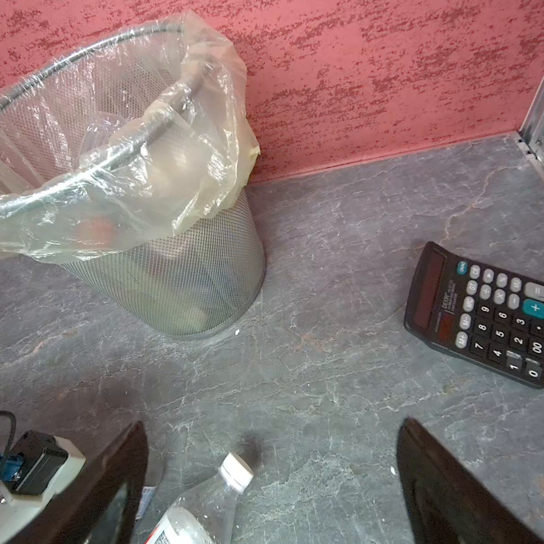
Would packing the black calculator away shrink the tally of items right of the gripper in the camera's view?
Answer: yes
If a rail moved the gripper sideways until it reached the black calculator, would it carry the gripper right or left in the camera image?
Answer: right
